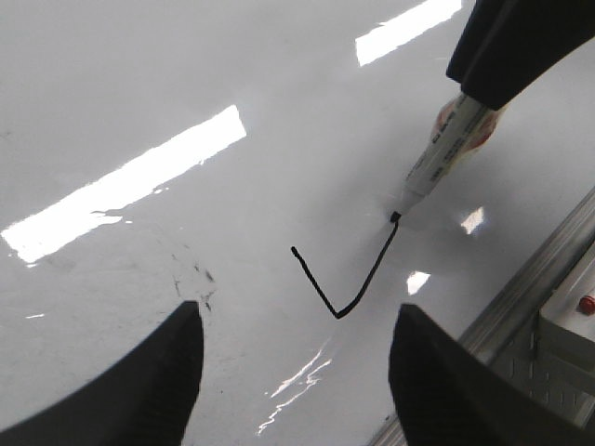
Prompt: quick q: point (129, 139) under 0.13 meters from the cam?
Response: No.

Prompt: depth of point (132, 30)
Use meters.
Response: Approximately 0.256 meters.

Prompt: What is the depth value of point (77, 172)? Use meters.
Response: Approximately 0.215 meters.

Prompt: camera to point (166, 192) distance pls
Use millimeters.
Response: Approximately 224 millimeters.

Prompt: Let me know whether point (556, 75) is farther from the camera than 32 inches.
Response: No.

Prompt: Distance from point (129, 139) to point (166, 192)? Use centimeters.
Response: Approximately 3.3 centimeters.

